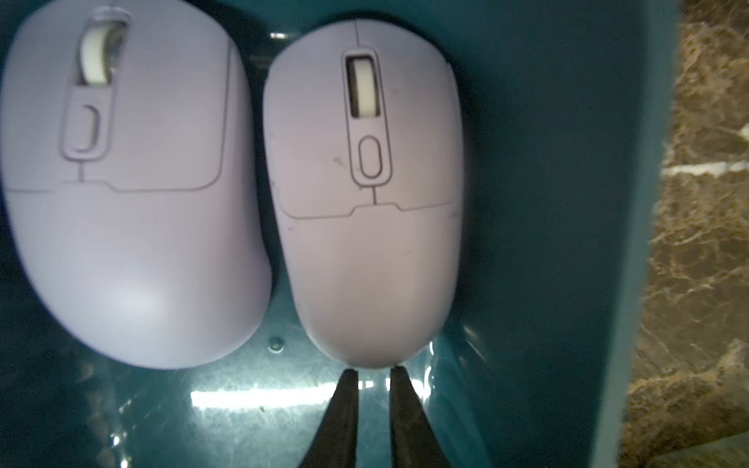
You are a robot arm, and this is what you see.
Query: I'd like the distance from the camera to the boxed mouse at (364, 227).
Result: 0.071 m
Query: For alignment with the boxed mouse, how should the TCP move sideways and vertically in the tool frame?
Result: Left 0.003 m; up 0.057 m
